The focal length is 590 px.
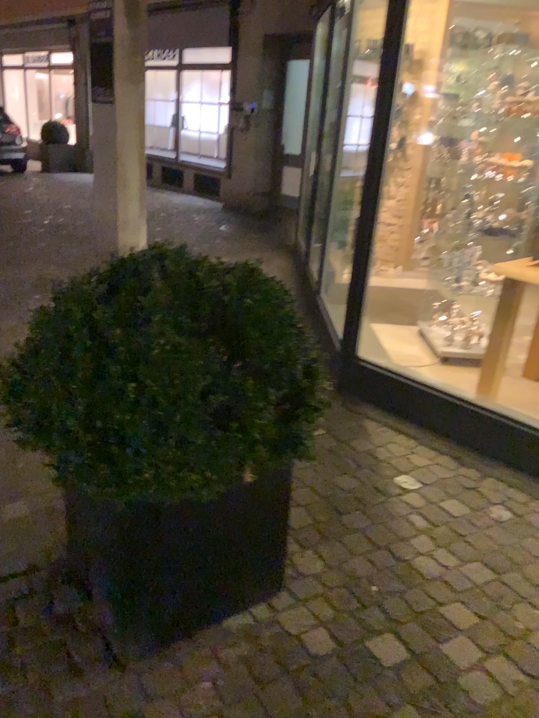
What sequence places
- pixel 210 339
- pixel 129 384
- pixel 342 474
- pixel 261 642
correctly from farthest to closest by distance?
1. pixel 342 474
2. pixel 261 642
3. pixel 210 339
4. pixel 129 384

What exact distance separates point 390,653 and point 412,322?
10.2 feet

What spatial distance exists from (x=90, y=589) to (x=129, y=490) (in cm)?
63

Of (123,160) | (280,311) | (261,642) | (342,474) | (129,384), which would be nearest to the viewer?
(129,384)

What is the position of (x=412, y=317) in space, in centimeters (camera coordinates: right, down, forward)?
(110, -26, 454)

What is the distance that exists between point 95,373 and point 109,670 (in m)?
0.81

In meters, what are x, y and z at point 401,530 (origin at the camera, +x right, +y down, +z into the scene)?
(0.48, 0.64, 2.14)

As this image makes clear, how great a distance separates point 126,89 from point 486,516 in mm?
3662

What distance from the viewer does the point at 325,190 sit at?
405cm

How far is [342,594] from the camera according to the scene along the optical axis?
1.82m

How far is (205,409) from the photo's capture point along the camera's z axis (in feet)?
4.55

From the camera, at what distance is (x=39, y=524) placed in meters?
2.04

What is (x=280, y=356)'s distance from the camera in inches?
57.4

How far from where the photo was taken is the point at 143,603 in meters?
1.54

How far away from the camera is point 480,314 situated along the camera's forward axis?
3992 mm

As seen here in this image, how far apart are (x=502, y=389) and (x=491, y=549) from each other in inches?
56.6

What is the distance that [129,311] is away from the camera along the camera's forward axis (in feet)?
4.65

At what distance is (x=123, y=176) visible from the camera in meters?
4.43

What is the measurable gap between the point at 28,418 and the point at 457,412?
196 centimetres

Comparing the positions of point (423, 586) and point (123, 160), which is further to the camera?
point (123, 160)

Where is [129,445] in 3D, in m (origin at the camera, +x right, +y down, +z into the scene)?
(-0.30, 0.20, 1.28)

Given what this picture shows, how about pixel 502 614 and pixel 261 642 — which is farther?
pixel 502 614

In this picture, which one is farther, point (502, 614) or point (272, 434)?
point (502, 614)
